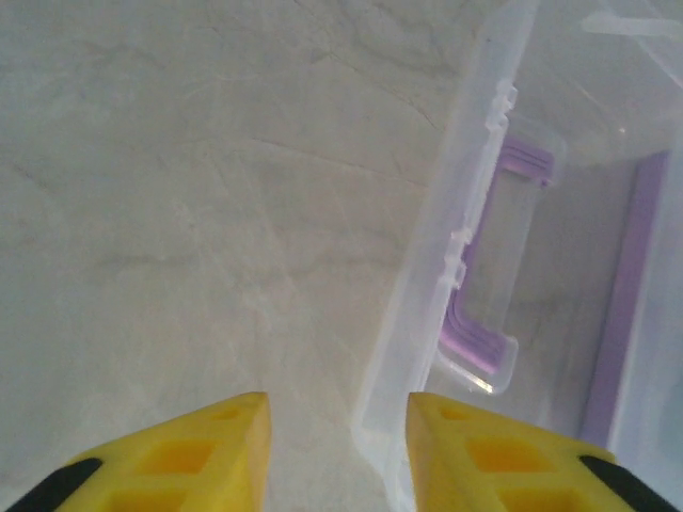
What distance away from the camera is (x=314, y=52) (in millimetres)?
194

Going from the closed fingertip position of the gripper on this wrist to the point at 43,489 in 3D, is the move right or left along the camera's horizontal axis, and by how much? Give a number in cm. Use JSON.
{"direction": "left", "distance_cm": 4.0}

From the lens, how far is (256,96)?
0.595ft

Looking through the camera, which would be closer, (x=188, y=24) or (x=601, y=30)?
(x=188, y=24)

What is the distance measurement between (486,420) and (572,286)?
0.743 ft

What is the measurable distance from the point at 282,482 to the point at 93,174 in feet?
0.482

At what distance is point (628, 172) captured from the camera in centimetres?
29.4

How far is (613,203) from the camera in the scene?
285mm

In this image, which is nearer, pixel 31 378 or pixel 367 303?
pixel 31 378

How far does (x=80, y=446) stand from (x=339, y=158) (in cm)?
15.6

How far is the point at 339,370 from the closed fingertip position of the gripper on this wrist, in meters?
0.102

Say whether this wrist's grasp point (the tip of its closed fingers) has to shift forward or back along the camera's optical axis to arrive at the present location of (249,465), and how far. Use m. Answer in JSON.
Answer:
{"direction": "back", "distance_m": 0.020}

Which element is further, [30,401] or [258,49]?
[258,49]

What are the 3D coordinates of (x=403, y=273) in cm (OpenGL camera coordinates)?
(3.4, -0.8, -21.0)

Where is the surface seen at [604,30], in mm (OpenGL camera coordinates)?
(188, 159, -289)

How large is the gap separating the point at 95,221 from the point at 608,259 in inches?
11.90

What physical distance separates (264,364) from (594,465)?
0.451 feet

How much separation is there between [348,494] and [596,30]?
0.331 m

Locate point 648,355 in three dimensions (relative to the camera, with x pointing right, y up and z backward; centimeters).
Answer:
(22.4, -7.0, -29.6)

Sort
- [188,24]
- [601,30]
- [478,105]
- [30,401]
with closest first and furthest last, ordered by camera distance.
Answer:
1. [30,401]
2. [188,24]
3. [478,105]
4. [601,30]

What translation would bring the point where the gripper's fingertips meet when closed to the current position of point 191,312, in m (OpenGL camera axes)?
(-0.058, 0.013, -0.074)

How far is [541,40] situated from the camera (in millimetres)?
261

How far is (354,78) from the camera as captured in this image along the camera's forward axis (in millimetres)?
202

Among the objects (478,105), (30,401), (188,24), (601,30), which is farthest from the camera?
(601,30)

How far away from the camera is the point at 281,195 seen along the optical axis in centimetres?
18.5

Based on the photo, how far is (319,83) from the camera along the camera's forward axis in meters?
0.194

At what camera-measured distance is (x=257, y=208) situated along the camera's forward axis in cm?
18.0
